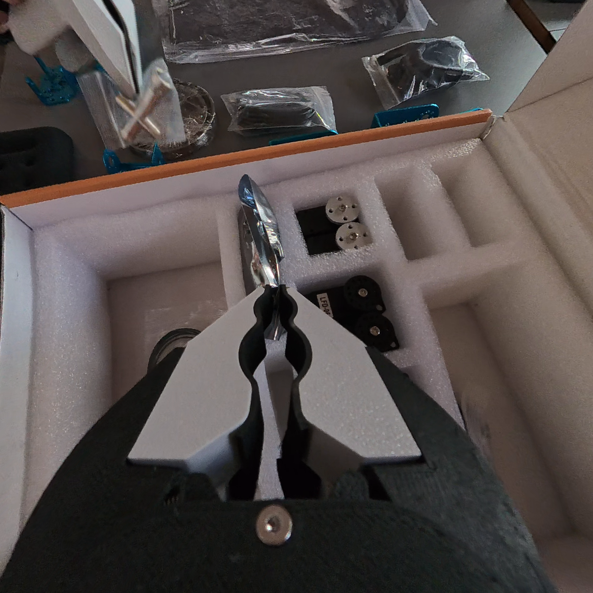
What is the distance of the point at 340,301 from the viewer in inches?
6.69

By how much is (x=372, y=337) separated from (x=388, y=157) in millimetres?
115

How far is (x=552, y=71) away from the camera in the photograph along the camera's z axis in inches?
7.01

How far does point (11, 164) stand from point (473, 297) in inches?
14.76

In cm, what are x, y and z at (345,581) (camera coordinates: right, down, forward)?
(0.7, 4.2, 4.2)

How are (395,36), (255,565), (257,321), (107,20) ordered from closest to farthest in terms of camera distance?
(255,565) < (257,321) < (107,20) < (395,36)

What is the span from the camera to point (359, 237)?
17.8 centimetres

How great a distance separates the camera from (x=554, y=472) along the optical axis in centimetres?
17.0

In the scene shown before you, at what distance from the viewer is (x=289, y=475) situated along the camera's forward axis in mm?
129

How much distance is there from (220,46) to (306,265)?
1.065 feet

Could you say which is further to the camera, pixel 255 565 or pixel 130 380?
pixel 130 380

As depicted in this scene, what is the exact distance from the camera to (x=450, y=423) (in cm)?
7.2

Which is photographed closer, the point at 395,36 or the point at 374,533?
the point at 374,533

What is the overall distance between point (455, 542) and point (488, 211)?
0.183 meters

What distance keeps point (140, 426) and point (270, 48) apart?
1.345 feet

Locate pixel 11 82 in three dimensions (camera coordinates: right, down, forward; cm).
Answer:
(-30.1, -22.4, 31.5)

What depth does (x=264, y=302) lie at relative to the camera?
120 millimetres

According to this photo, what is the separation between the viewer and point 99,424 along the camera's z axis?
0.067 m

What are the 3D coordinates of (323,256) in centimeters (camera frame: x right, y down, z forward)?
(1.4, -2.1, 17.1)

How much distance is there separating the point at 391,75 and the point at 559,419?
0.326 meters

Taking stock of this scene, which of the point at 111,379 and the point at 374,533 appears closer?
the point at 374,533

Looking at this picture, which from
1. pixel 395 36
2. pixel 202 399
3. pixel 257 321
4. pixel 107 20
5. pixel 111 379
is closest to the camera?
pixel 202 399

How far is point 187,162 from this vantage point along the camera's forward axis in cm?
17.1
